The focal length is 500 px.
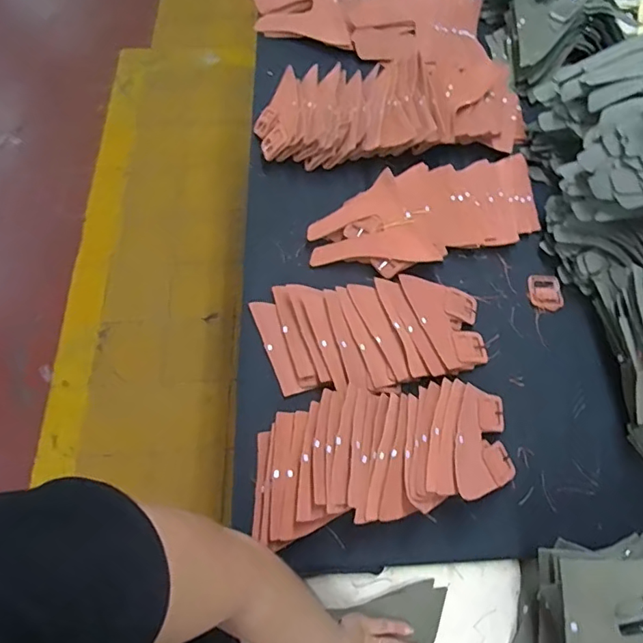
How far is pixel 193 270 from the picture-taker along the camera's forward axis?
1668 mm

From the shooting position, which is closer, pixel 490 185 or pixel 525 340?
pixel 525 340

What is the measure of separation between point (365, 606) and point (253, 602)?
0.30 metres

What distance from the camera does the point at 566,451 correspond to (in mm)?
628

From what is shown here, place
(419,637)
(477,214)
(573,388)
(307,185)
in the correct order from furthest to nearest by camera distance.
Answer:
1. (307,185)
2. (477,214)
3. (573,388)
4. (419,637)

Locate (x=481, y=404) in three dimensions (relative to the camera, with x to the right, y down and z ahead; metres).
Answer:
(0.206, 0.107, 0.629)

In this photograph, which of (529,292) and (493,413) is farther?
(529,292)

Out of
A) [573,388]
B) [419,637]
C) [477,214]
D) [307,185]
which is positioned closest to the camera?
[419,637]

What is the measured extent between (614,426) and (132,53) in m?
2.09

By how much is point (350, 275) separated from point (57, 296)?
122.3 cm

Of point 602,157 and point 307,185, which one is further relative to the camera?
point 307,185

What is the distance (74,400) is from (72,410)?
2.9cm

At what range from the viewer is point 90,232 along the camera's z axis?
1.69m

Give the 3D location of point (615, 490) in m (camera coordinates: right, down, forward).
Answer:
(0.371, 0.215, 0.602)

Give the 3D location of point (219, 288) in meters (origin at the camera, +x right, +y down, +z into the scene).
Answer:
(-0.317, -0.105, 1.636)

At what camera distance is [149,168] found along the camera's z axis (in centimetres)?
183.5

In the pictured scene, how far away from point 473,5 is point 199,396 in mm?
1209

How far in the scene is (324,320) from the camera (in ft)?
2.25

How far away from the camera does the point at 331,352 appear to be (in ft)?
2.20

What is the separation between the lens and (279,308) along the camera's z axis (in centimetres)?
72.5

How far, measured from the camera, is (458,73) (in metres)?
0.85

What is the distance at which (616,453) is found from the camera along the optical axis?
0.62m

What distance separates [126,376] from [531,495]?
1257mm
